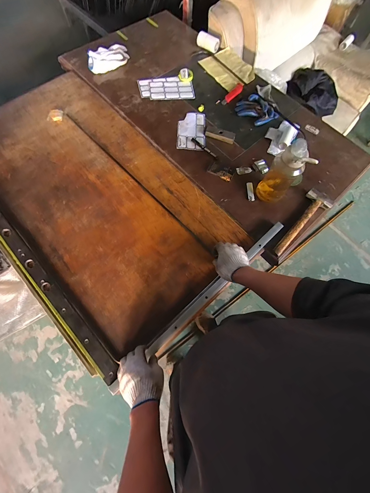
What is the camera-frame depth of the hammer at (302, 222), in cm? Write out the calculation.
Edge pixels: (273, 249), (327, 198)
Real size across the line of sight ≈ 27.0 cm
Size in the image = √((327 − 273)² + (249 − 198)²) = 74 px
Focal length ≈ 220 px
Depth = focal length × real size ÷ size in the image = 220 × 27.0 ÷ 74 = 80.3 cm
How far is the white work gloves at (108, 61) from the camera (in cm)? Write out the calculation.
Edge pixels: (87, 65), (128, 53)
Real size across the line of sight ≈ 20.2 cm
Size in the image = √((128 − 87)² + (65 − 53)²) = 43 px
Depth = focal length × real size ÷ size in the image = 220 × 20.2 ÷ 43 = 103.3 cm
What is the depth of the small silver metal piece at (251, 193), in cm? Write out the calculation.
Edge pixels: (249, 182), (251, 201)
Real size across the line of sight ≈ 7.6 cm
Size in the image = √((251 − 249)² + (201 − 182)²) = 19 px
Depth = focal length × real size ÷ size in the image = 220 × 7.6 ÷ 19 = 88.0 cm
